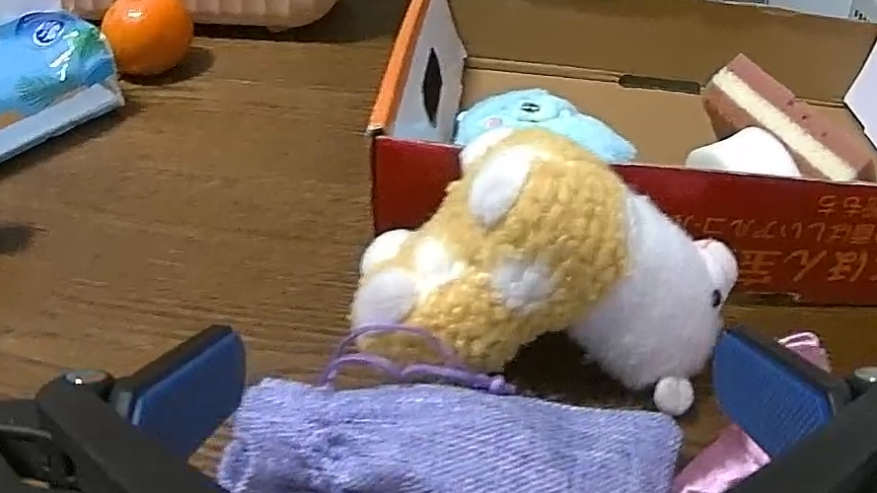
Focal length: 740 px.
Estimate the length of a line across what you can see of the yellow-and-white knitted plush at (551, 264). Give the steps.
Real span ≈ 6.5 cm
Endpoints: (524, 345), (589, 154)
Span in pixels = √((589 - 524)² + (345 - 154)²) = 202 px
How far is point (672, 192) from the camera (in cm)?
27.8
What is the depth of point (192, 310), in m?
0.283
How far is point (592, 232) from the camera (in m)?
0.219
